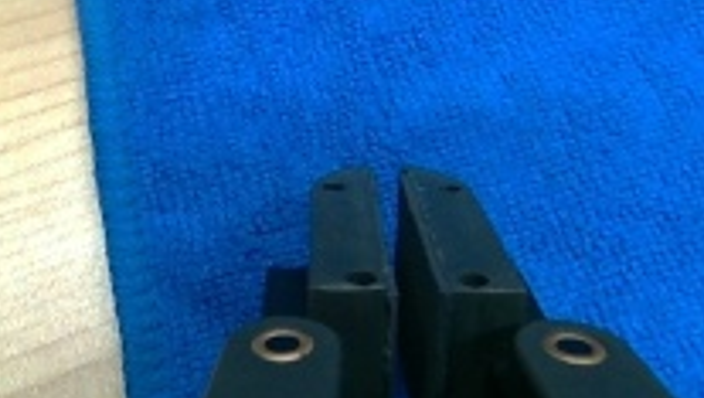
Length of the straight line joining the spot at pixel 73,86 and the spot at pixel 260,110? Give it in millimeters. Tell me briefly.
~35 millimetres

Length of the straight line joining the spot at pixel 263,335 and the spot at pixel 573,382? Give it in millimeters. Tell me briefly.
~29 millimetres

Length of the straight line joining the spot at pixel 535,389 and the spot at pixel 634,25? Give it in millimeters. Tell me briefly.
~98 millimetres

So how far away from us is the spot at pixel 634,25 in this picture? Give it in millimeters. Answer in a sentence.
The depth is 143 millimetres.

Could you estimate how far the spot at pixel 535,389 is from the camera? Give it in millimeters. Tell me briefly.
Around 67 millimetres.

